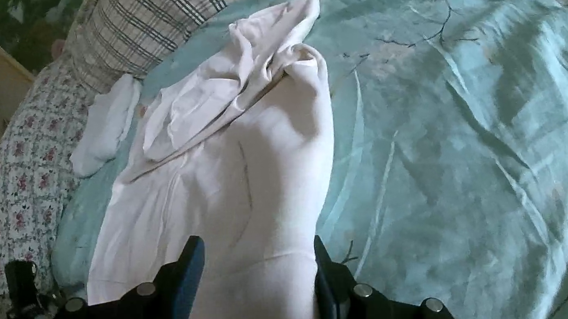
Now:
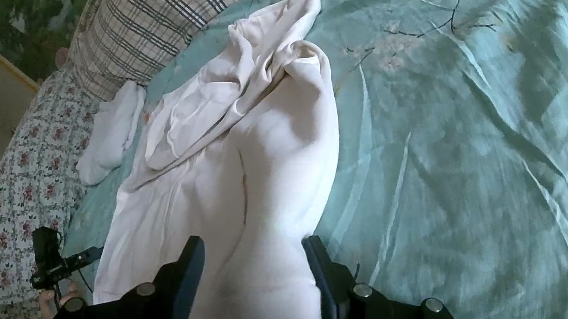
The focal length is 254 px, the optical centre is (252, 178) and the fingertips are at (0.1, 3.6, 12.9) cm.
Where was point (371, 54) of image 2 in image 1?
[366, 60]
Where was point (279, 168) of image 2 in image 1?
[283, 162]
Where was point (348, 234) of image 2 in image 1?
[342, 216]
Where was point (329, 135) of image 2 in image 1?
[326, 132]
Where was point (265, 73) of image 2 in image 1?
[266, 72]
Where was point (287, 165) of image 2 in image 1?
[291, 159]
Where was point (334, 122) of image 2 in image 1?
[330, 120]
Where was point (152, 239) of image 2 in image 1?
[150, 230]
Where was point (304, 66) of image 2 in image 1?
[303, 68]
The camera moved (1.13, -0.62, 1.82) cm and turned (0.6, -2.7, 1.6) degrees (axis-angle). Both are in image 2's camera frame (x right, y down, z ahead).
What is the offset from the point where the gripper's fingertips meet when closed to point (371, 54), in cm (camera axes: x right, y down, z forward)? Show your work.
Same point in image 1: (366, 60)
Lens distortion: too large to triangulate
Depth by eye ~ 15.8 cm
Right of the camera ~ 8.9 cm
Down from the camera ~ -9.3 cm
From the fingertips = (right, down, depth) - fingertips = (8.9, -9.3, 15.8) - (0.1, 3.6, 12.9) = (8.8, -12.9, 2.9) cm
Would closing now pinch that exact spot? no
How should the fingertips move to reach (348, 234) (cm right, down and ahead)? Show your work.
Same point in image 1: (342, 216)
Lens distortion: too large to triangulate
Depth by eye ~ 11.3 cm
Right of the camera ~ 4.6 cm
Down from the camera ~ 2.7 cm
From the fingertips = (right, down, depth) - fingertips = (4.6, 2.7, 11.3) - (0.1, 3.6, 12.9) = (4.5, -0.9, -1.6) cm
Would closing now pinch that exact spot? maybe
